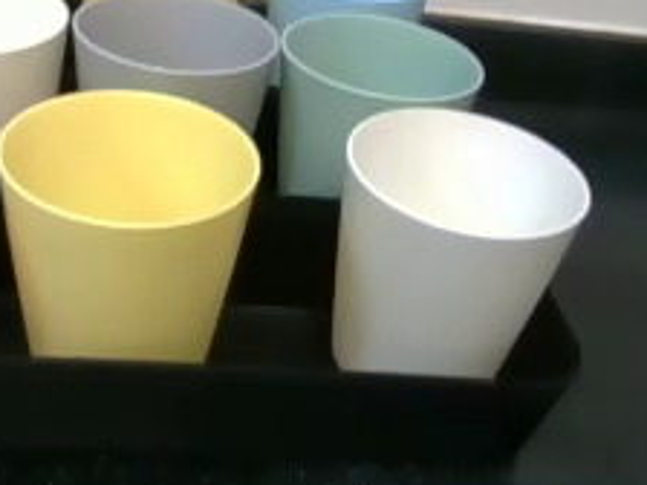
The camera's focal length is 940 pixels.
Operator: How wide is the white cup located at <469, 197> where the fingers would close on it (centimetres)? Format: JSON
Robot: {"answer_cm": 6.6}
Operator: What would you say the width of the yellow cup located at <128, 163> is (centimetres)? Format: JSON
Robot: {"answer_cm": 6.7}
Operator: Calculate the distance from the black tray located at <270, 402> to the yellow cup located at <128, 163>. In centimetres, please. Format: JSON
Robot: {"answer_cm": 9.4}
